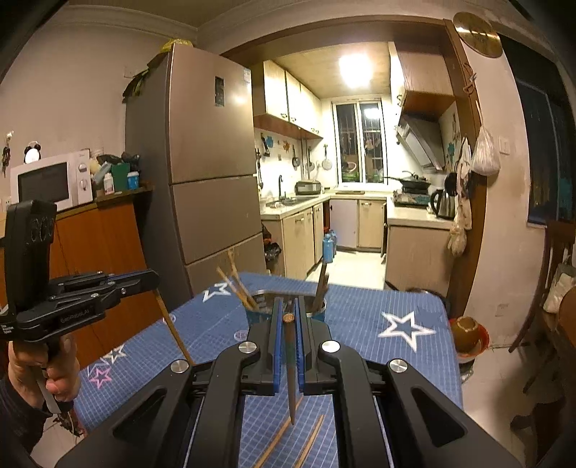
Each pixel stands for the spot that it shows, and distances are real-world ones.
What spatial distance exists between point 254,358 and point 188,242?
35.72 inches

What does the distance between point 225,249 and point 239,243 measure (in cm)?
11.3

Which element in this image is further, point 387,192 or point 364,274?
point 387,192

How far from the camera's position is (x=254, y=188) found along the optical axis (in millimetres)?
1226

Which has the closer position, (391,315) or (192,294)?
(391,315)

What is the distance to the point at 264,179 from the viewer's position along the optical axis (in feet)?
7.95

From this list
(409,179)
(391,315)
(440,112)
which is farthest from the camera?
(409,179)

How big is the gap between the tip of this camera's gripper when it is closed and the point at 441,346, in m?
0.46

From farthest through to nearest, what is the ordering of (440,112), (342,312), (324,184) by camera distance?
1. (324,184)
2. (440,112)
3. (342,312)

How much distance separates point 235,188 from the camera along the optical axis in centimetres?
109.6

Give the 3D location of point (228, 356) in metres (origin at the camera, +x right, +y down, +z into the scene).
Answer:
(-0.022, 0.041, 0.072)

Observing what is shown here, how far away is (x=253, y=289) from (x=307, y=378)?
2.264 ft

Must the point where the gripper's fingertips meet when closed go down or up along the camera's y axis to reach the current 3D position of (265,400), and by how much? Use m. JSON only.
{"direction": "down", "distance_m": 0.237}

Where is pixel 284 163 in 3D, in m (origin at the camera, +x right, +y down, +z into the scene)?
(-0.034, -1.085, 2.833)

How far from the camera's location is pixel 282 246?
5.821 feet

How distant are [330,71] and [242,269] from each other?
2.36 m

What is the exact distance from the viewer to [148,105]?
769mm

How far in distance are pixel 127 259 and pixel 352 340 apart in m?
0.98

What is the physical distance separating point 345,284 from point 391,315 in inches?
66.71

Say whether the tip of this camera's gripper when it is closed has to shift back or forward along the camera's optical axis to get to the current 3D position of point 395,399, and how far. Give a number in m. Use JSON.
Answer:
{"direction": "back", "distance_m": 0.078}

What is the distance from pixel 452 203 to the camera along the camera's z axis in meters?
1.20

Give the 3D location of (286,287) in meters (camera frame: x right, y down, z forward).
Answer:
(-0.004, 0.141, 0.733)

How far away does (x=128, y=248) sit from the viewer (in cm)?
83.8

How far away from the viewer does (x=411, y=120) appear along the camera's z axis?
1.50 m

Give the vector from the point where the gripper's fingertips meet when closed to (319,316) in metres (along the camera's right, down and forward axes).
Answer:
(0.054, 0.087, 0.236)

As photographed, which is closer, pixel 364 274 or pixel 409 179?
pixel 409 179

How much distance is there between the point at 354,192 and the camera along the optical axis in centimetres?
294.1
